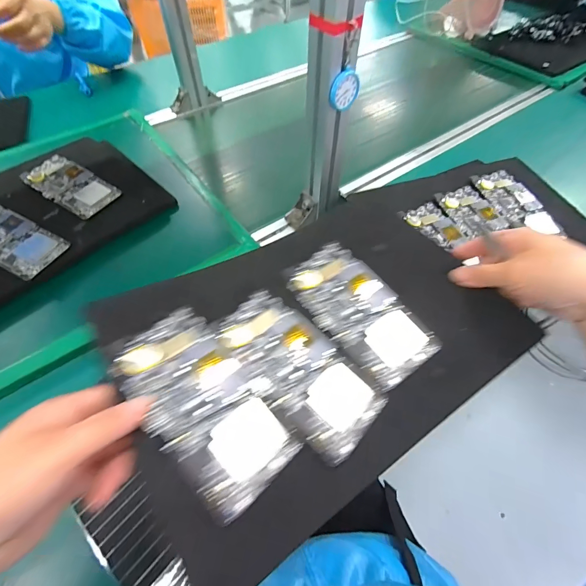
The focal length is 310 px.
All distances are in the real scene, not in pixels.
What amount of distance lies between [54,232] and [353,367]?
0.45 meters

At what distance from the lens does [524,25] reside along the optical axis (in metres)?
0.84

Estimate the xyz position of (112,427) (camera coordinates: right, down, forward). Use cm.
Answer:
(-11.7, 8.7, 20.3)

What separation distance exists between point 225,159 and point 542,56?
2.621ft

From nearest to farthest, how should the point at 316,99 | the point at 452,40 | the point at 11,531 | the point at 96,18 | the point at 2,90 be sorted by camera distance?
the point at 11,531
the point at 316,99
the point at 96,18
the point at 2,90
the point at 452,40

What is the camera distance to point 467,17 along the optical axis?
794 millimetres

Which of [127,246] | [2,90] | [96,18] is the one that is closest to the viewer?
[127,246]

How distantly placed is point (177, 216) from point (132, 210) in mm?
64

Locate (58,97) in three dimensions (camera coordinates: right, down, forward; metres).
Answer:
(-0.516, -0.430, 0.689)

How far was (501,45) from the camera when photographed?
77.2cm

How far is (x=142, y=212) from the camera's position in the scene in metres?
0.48

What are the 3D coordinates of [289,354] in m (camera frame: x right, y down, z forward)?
(-0.003, 0.055, 0.280)

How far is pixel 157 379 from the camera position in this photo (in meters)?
0.24

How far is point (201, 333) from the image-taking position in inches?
10.89

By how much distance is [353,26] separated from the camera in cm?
31.2

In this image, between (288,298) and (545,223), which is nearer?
(288,298)

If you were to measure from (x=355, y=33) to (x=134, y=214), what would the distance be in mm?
374

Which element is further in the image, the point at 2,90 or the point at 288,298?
the point at 2,90

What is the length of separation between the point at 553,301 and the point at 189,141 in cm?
71.0

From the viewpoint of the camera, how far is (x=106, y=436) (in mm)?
199

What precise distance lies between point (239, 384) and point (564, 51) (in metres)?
1.07

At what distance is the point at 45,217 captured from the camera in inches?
17.83

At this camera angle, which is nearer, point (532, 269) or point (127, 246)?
point (532, 269)
